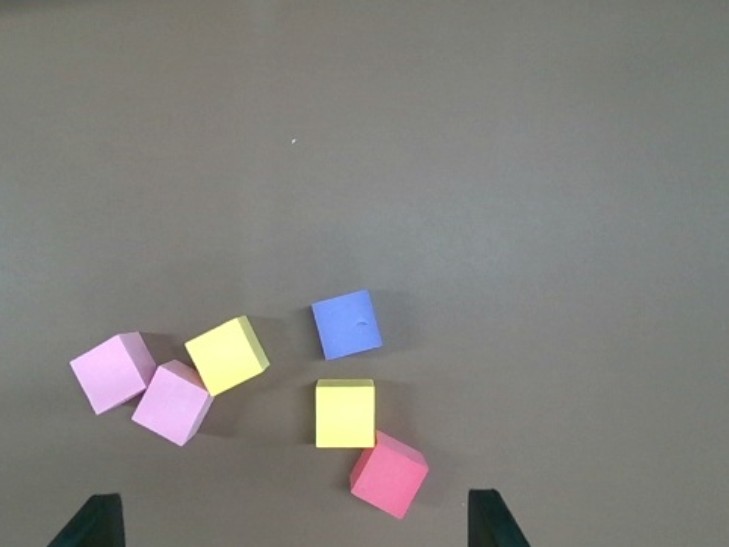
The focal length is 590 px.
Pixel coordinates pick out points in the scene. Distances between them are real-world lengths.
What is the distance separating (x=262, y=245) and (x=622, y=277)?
0.401 m

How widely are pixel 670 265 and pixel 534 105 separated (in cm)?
23.3

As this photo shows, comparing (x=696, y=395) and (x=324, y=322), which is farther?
(x=696, y=395)

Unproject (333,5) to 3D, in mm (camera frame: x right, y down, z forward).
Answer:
(-35, -301, 662)

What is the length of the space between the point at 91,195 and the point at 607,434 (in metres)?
0.637

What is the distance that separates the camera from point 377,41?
26.05 inches

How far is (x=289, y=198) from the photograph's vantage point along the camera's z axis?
25.80 inches

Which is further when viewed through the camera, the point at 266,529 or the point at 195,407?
the point at 266,529

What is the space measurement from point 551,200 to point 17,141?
1.993ft

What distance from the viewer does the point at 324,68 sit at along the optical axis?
0.660 meters

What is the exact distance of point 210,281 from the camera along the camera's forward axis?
0.652 metres

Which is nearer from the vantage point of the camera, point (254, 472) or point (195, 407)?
point (195, 407)

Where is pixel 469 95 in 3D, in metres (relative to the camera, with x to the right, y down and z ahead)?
(0.116, -0.198, 0.662)

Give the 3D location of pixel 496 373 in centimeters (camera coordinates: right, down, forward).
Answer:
(14.6, 11.2, 65.5)

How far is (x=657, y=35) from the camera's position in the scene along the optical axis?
66.8cm

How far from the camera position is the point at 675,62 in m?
0.668

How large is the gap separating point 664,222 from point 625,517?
0.330 metres

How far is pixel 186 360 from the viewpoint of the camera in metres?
0.649

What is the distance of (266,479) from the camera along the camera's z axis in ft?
2.120

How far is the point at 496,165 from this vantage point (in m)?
0.661

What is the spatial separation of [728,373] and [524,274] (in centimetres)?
25.1
